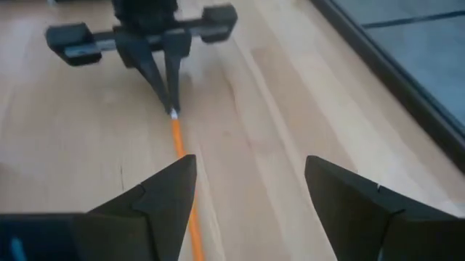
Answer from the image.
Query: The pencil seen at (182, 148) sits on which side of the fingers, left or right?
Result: Horizontally, the pencil seen at (182, 148) is offset from the gripper to the left.
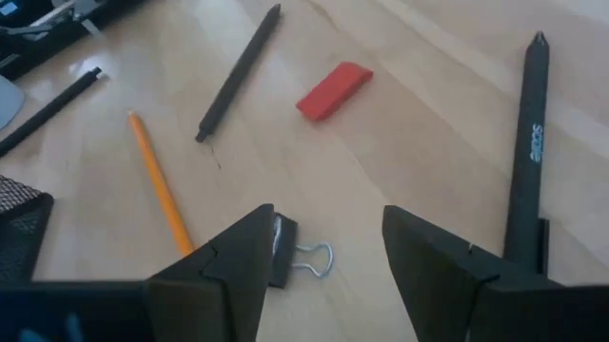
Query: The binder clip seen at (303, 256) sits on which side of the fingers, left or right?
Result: Horizontally, the binder clip seen at (303, 256) is offset from the gripper to the left.
